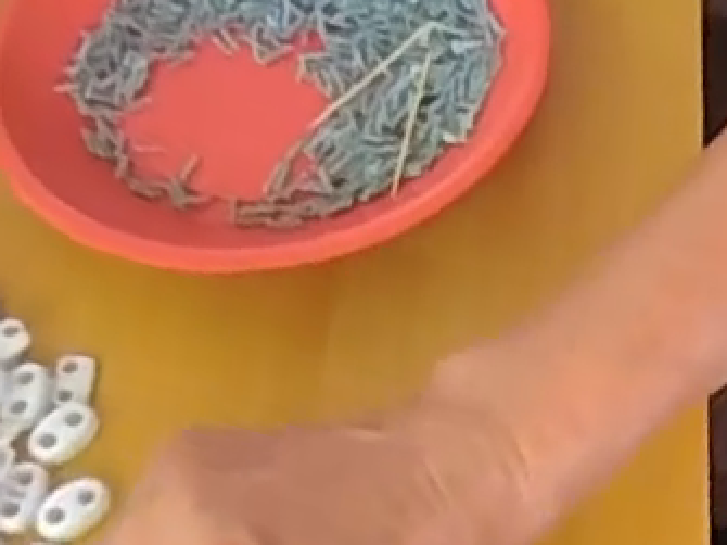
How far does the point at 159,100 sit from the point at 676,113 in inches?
7.74

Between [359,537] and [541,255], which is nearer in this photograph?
[359,537]

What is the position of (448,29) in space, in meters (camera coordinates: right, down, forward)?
(0.031, -0.087, 0.466)

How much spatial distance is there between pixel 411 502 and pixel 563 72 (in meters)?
0.24

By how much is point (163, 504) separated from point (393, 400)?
0.630 ft

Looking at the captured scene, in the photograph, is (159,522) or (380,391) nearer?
(159,522)

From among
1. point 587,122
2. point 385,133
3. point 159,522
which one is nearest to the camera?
point 159,522

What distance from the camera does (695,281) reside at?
31.8 cm

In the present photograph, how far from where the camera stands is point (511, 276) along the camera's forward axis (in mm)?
483

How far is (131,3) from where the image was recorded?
500mm

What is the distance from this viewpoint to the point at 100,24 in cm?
49.2

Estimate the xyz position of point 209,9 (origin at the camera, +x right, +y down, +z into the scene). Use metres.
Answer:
(-0.058, -0.099, 0.495)

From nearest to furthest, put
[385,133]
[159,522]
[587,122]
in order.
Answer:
[159,522] < [385,133] < [587,122]

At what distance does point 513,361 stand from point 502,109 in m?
0.13

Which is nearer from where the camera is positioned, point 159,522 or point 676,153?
point 159,522

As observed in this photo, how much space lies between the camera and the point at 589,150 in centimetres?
49.2

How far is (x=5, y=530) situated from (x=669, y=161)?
276 mm

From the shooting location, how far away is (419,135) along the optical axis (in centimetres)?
44.2

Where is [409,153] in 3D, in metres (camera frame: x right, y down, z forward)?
(0.016, -0.041, 0.439)

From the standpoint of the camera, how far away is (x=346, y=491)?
0.30m

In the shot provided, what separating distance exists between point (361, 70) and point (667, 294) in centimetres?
18.3

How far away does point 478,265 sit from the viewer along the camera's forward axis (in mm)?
485

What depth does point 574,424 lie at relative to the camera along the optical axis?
31.3 centimetres
